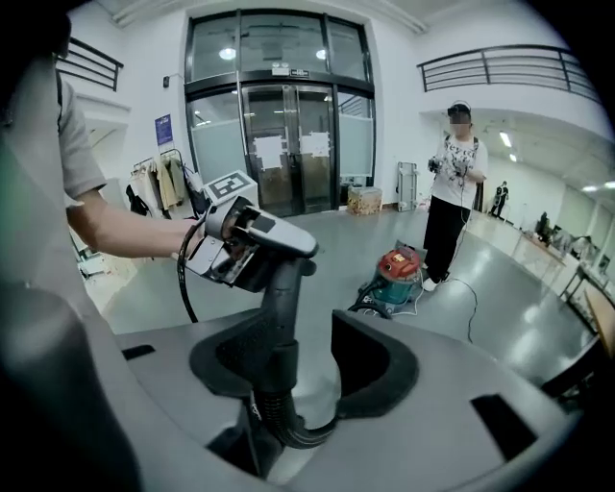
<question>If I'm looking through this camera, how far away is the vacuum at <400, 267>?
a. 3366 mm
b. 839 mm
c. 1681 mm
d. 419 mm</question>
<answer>b. 839 mm</answer>
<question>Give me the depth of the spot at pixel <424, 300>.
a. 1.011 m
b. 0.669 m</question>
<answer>a. 1.011 m</answer>
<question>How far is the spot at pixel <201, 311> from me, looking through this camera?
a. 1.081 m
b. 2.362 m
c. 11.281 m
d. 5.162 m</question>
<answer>a. 1.081 m</answer>
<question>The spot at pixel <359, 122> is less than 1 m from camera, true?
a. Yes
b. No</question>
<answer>b. No</answer>
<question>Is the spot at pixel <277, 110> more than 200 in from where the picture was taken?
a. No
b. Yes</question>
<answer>a. No</answer>
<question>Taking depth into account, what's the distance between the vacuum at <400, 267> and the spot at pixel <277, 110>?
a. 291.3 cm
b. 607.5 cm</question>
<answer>a. 291.3 cm</answer>
